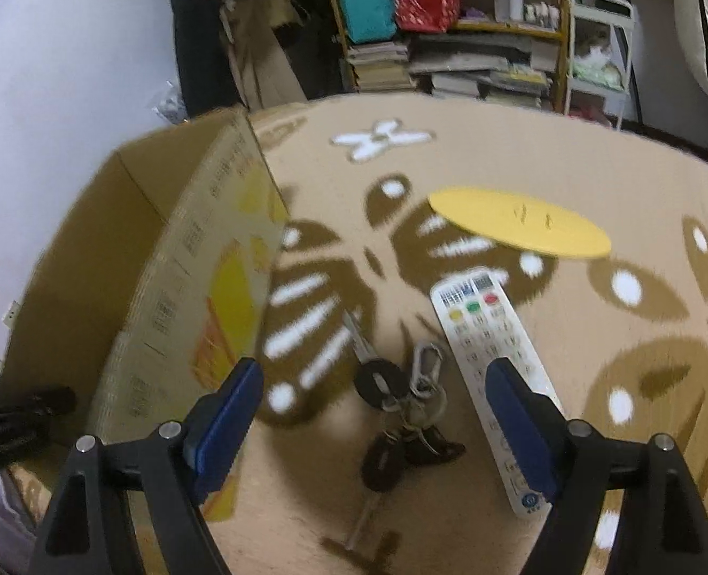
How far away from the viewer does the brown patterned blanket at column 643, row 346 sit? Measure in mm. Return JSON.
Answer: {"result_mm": 145}
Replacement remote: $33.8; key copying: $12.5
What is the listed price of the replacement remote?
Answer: $33.8
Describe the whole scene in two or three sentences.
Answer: A bunch of keys, a white remote control and a flat yellow oval object lie on a tan surface with brown and white patterns, with an open cardboard box on the left. Two dark gripper fingers with blue pads reach in from the bottom. Shelves holding papers and other items stand in the background.
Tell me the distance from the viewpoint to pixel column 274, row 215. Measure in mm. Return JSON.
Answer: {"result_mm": 246}
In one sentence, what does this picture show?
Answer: A gripper is held over a patterned tan cloth surface with keys, a white remote, a yellow oval object and an open cardboard box on it.
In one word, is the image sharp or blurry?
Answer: Blurry
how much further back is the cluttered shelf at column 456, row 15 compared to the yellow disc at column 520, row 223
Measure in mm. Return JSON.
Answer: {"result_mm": 427}
